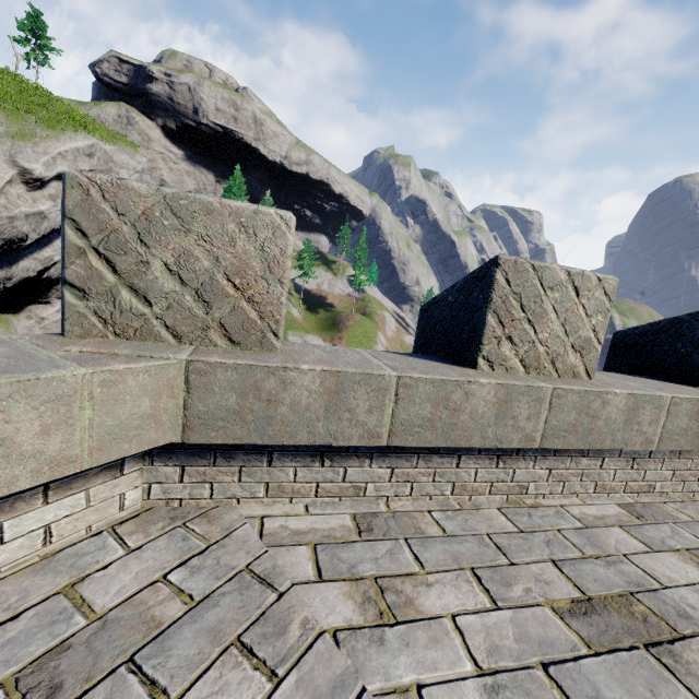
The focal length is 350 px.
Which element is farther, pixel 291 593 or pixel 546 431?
pixel 546 431

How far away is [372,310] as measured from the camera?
73750 millimetres

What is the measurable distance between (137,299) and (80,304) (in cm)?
32

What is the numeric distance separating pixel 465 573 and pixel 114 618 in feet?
6.04

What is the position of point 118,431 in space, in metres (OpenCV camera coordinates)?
(-1.19, 0.43, 1.80)

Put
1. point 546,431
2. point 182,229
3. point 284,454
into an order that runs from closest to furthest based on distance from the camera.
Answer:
point 182,229 → point 284,454 → point 546,431

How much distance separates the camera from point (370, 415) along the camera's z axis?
2.42 m

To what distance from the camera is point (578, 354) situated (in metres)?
3.25

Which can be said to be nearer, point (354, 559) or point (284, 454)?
point (354, 559)

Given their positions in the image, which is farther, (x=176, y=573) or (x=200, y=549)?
(x=200, y=549)

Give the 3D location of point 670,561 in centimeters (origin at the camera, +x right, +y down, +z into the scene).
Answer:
(229, 152, 250)

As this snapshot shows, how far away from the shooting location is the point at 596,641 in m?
1.80

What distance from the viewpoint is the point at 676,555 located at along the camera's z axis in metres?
2.59

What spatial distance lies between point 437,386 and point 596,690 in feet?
5.38

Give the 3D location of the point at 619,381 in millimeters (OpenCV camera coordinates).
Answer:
(2721, 324, 3518)

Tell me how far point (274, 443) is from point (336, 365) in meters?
0.66

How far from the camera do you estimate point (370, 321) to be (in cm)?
6956

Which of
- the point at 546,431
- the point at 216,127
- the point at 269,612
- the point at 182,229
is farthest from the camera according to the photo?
the point at 216,127

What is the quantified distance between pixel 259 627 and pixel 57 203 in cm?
3737

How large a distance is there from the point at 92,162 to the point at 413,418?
39790 millimetres

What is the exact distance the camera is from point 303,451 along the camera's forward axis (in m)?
2.49

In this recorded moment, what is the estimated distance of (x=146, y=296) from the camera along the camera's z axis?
2246 millimetres

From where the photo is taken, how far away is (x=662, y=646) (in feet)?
5.91
